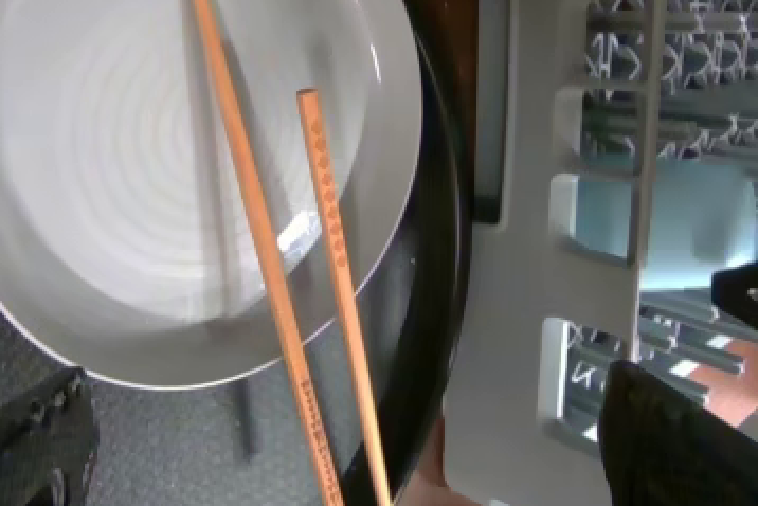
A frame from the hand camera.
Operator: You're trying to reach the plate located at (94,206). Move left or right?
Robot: Left
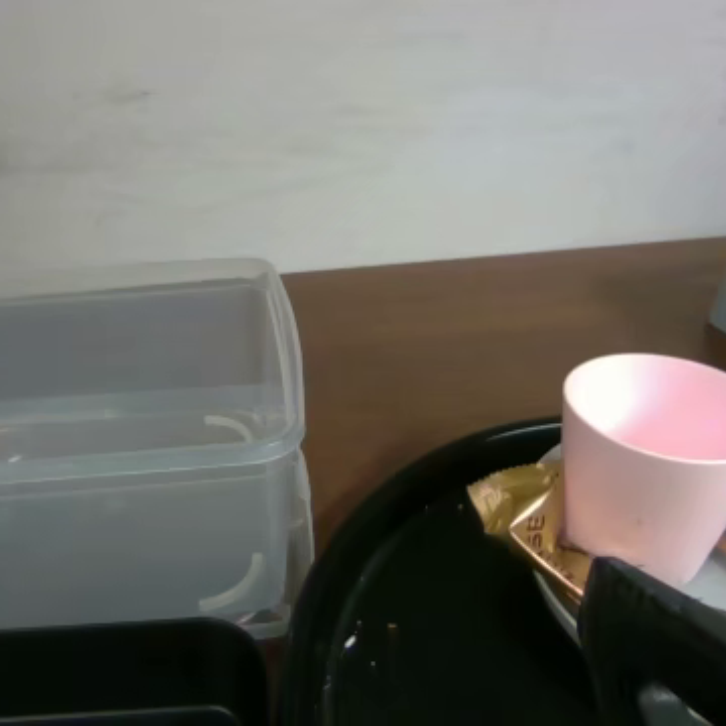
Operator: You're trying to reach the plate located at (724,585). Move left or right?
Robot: Right
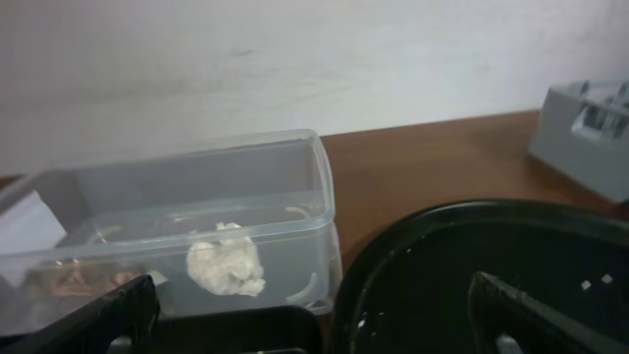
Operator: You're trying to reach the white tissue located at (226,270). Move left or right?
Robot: Left
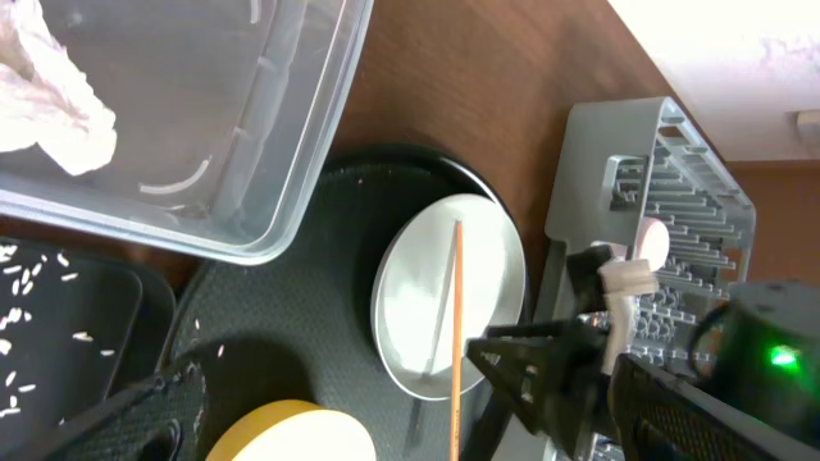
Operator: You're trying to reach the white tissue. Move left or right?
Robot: Left
